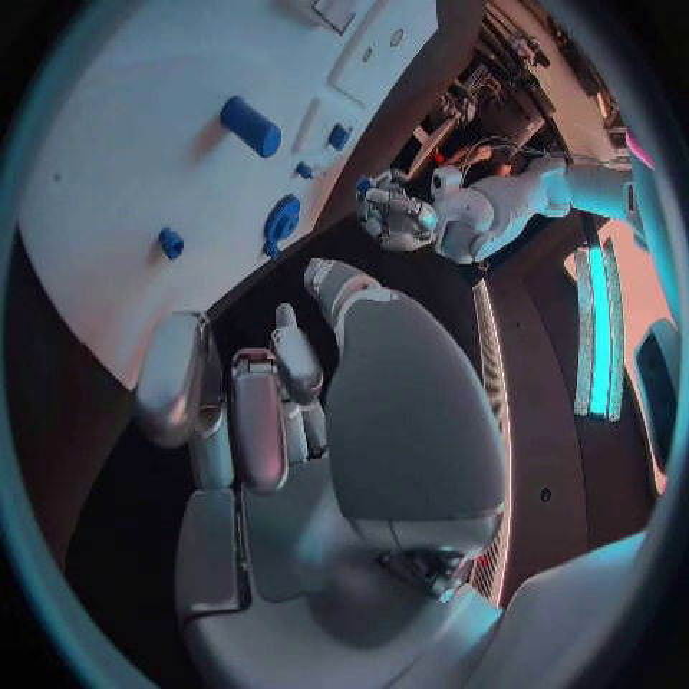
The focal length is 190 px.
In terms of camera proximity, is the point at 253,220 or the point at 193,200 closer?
the point at 193,200

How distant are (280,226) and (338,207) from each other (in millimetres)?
280

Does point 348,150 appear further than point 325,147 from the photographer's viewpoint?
Yes

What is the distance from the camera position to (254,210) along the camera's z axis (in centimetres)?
18.0

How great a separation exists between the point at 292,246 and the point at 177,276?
275 millimetres

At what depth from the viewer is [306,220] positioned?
334mm

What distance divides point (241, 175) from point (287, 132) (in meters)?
0.056

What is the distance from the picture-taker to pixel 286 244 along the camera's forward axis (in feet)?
1.078

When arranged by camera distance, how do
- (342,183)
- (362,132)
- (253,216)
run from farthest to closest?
(342,183)
(362,132)
(253,216)

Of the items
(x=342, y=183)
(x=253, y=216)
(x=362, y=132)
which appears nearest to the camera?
(x=253, y=216)

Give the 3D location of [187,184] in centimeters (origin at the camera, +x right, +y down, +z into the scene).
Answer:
(-9.3, -7.8, 8.0)

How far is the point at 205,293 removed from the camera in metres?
0.193

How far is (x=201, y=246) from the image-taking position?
0.454 ft

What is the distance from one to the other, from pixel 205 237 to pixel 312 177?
0.134 metres

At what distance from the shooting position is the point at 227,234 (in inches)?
6.49

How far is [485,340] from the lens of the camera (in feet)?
5.670

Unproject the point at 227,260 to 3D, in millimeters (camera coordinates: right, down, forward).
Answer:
(-131, -79, 196)

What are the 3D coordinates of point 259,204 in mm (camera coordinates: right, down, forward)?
(-88, -122, 179)

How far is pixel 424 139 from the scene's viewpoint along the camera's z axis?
1.089m

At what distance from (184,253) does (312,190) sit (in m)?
0.213

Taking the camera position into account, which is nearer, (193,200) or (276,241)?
(193,200)

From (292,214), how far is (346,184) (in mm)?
221

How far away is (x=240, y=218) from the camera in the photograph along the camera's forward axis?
16.7cm
